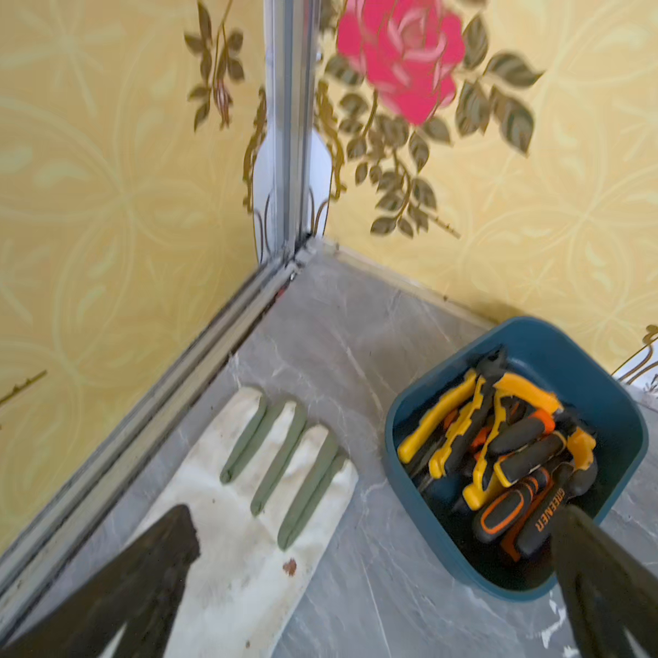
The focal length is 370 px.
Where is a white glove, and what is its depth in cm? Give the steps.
Position in the image: (249, 513)
Edge pixels: (161, 492), (312, 573)
Size in pixels = √((312 − 161)² + (573 − 492)²) = 171 px
Physical size ≈ 13.4 cm
Distance from the camera = focal length × physical size ÷ size in pixels = 370 × 13.4 ÷ 171 = 29.0 cm
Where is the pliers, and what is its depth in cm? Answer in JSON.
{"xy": [482, 472], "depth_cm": 28.3}
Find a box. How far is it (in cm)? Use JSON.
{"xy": [637, 434], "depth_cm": 34.5}
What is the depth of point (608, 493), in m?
0.301
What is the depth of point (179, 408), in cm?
34.2
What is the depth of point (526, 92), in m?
0.327
